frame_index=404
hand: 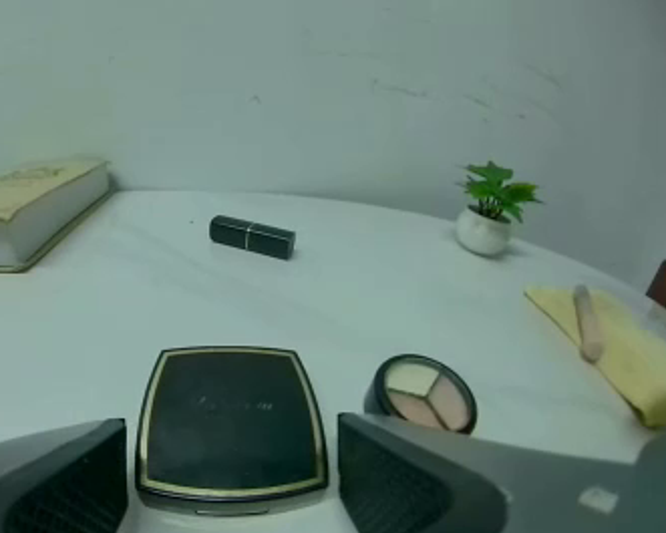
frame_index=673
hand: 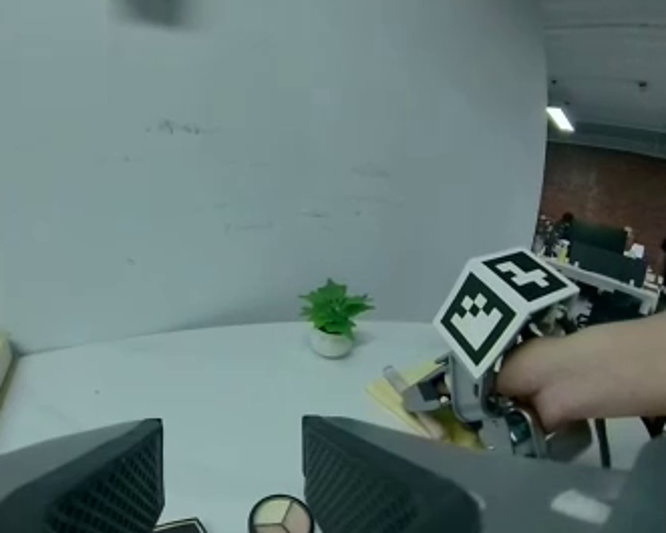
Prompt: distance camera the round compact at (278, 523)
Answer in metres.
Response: 0.181 m

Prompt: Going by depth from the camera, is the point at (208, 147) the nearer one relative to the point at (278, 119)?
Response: yep

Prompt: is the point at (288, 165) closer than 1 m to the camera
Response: yep

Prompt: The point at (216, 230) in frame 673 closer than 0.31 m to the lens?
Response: nope

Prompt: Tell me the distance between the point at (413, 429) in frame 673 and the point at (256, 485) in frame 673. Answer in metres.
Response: 0.184 m

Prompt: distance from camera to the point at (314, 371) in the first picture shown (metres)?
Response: 0.152 m

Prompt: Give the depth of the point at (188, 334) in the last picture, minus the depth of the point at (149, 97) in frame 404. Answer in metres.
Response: 0.130 m

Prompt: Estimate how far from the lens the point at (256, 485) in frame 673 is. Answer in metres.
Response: 0.222 m

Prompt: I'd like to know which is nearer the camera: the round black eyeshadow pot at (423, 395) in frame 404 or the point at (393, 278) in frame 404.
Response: the round black eyeshadow pot at (423, 395) in frame 404

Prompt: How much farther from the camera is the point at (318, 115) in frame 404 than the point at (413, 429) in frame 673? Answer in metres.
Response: 0.065 m

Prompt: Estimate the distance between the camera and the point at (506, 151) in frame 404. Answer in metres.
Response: 0.519 m

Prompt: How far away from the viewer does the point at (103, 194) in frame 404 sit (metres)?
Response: 0.309 m

